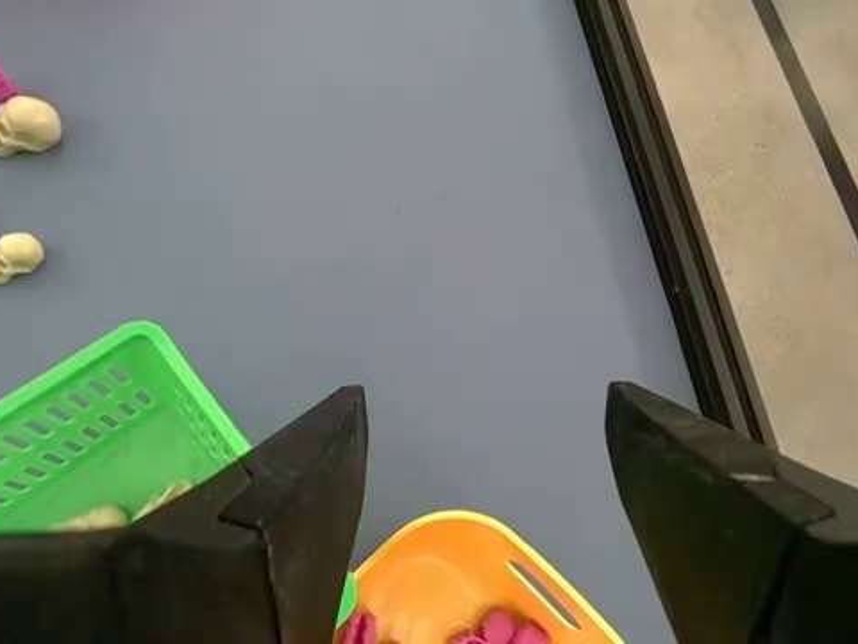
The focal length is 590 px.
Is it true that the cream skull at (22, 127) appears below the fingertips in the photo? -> Nope.
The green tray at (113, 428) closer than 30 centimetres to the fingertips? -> Yep.
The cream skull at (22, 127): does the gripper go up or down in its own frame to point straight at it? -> Up.
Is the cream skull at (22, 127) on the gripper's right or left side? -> Left.
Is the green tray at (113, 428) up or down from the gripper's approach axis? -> Down.
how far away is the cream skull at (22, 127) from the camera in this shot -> About 24.0 centimetres.
